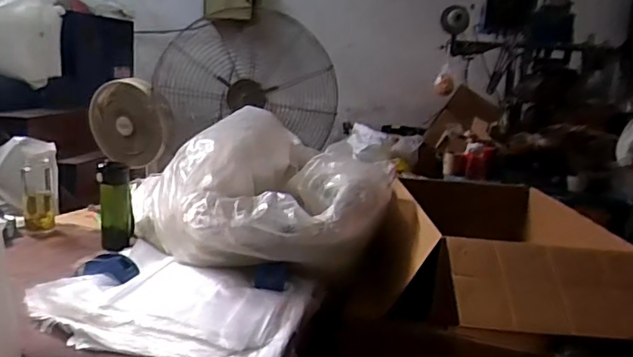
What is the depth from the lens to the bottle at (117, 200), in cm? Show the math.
Edges: (110, 161), (117, 251)
Actual size parallel to the image plane ~ 22.4 cm
Size in pixels = sqrt((117 - 110)**2 + (251 - 161)**2) = 90 px
Focal length ~ 560 px
Distance from the camera = focal length * actual size / size in pixels = 560 * 22.4 / 90 = 139.4 cm
